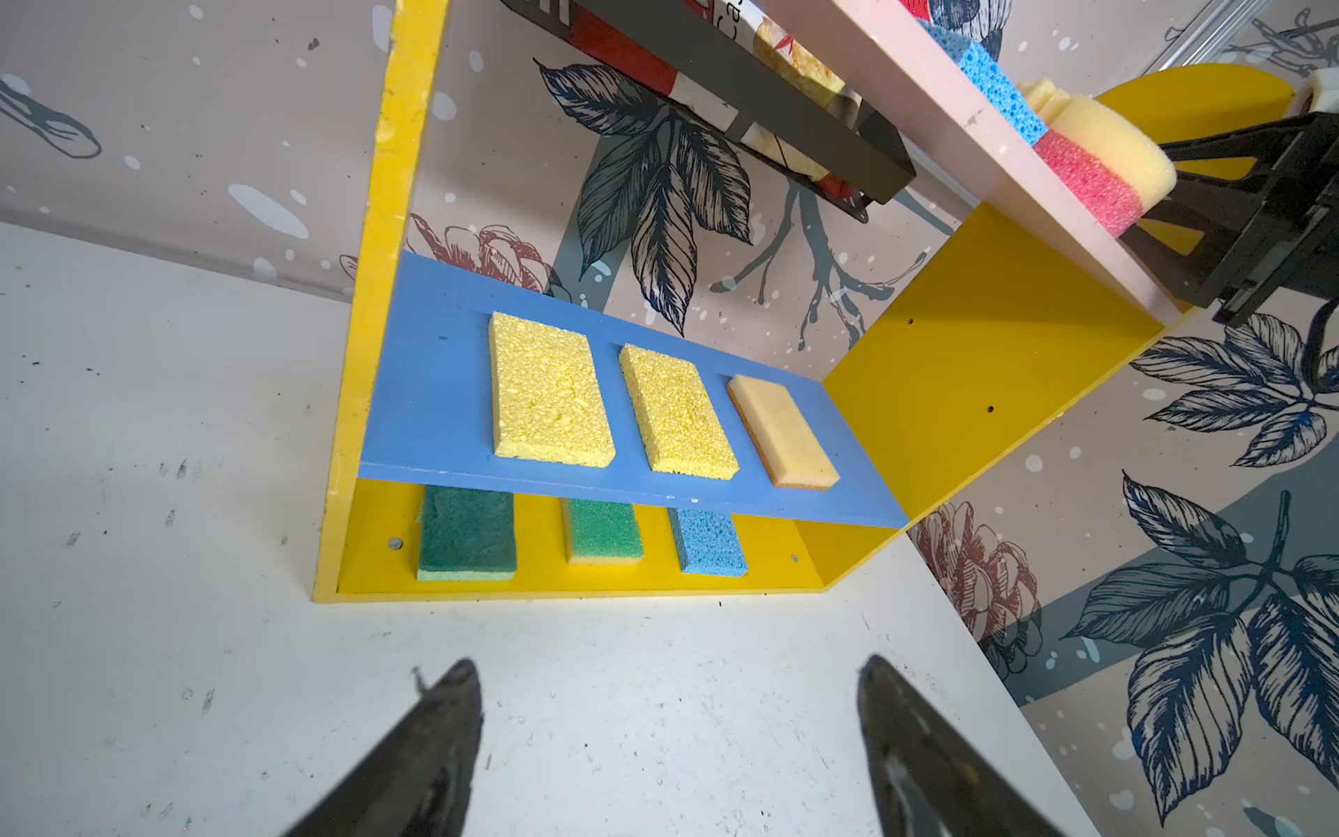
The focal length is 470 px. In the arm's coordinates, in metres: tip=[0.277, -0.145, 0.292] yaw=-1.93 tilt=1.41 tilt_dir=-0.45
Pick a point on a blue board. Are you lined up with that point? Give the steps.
Blue board: pixel (427, 406)
Going straight down, the gripper lands: below the picture
Gap right in the picture ≈ -0.091 m
Gap up in the picture ≈ 0.182 m
Picture right, in the arm's axes = (cos(yaw), sin(yaw)) = (cos(-1.93), sin(-1.93)) = (-0.352, -0.936)
Picture up, in the arm's axes = (-sin(yaw), cos(yaw)) = (0.936, -0.352)
Move = gap right · picture right + gap up · picture up = -0.091 · (-0.352, -0.936) + 0.182 · (0.936, -0.352) = (0.202, 0.021) m
Target = tip + move = (0.277, -0.145) + (0.202, 0.021) = (0.479, -0.124) m
Length of the move = √(0.202² + 0.021²) = 0.203 m
Lined up (within 0.02 m)? 0.203 ≥ 0.02, so no
